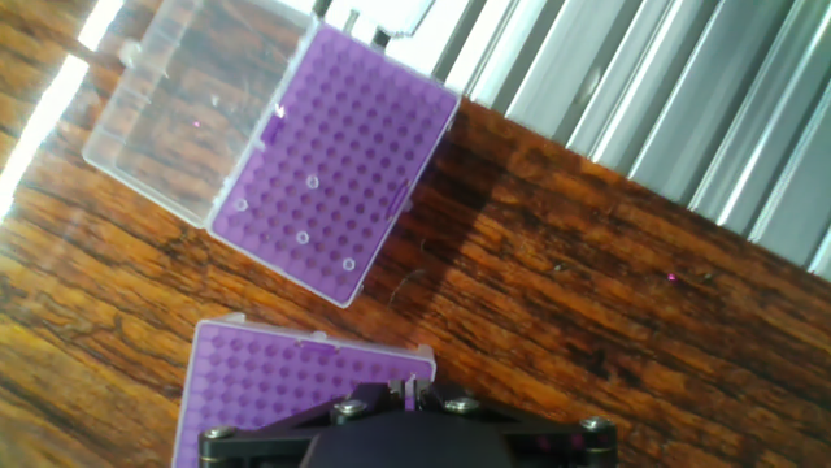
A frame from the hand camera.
Query: Is the breadth of the purple grid located at (325, 183) smaller than 0.14 m?
[A] Yes
[B] No
Result: A
Query: I'd like the distance from the camera to the purple grid located at (325, 183).
[A] 0.30 m
[B] 0.58 m
Result: A
Query: how long is the purple grid located at (325, 183)
[A] 0.18 m
[B] 0.12 m
Result: B
